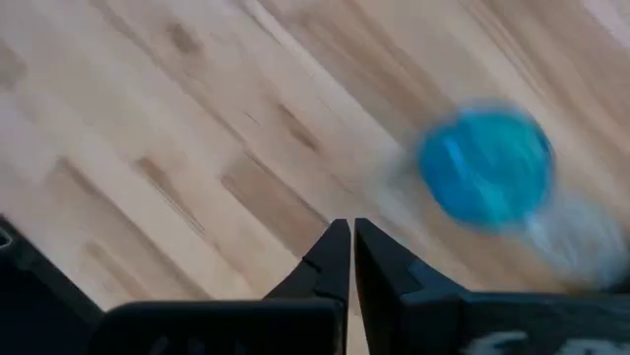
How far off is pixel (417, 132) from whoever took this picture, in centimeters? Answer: Approximately 26 cm.
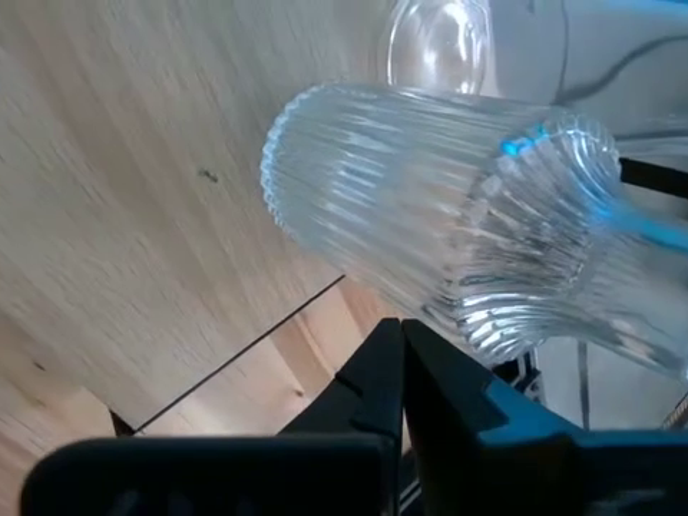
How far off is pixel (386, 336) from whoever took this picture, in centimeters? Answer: Approximately 9 cm.
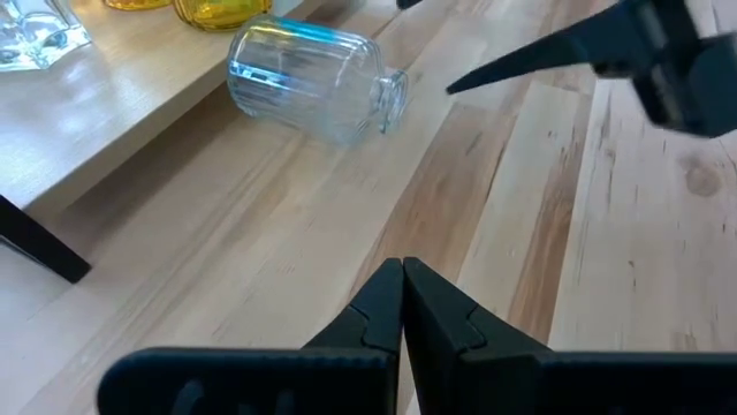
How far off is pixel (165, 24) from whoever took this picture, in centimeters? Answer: Approximately 24 cm.
